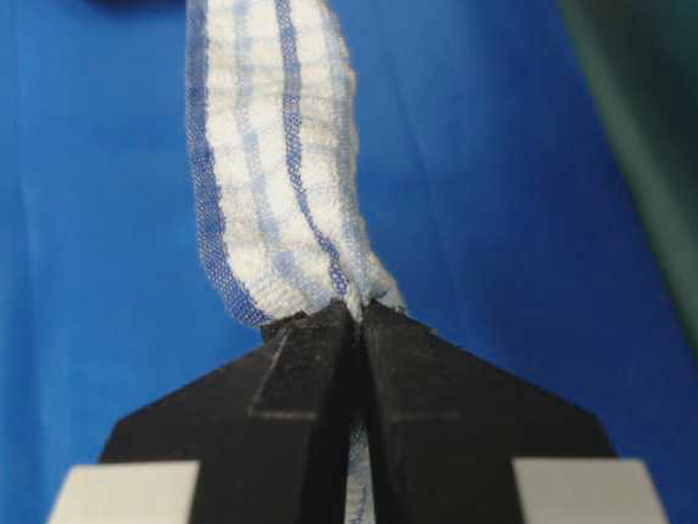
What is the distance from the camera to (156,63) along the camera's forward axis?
0.559 meters

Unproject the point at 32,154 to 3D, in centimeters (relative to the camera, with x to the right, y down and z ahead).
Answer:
(-21.3, -7.2, 52.3)

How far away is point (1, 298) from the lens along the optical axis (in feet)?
1.565

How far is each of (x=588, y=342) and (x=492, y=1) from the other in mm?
294

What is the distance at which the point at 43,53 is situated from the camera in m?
0.562

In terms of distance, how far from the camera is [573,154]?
1.857ft

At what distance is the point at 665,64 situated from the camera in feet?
1.688

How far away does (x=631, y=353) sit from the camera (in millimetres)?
502

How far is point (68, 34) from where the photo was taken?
0.572 m

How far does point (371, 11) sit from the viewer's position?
0.611 m

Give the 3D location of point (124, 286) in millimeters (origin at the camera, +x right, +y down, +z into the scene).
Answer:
(-141, 16, 488)

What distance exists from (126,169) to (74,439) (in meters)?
0.180

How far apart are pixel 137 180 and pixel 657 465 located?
379 mm

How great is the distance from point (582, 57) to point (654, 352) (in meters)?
0.240

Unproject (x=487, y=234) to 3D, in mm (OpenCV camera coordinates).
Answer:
(95, -19, 530)

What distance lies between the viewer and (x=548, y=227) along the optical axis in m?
0.536

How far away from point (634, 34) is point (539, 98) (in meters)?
0.079

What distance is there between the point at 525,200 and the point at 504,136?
0.178ft
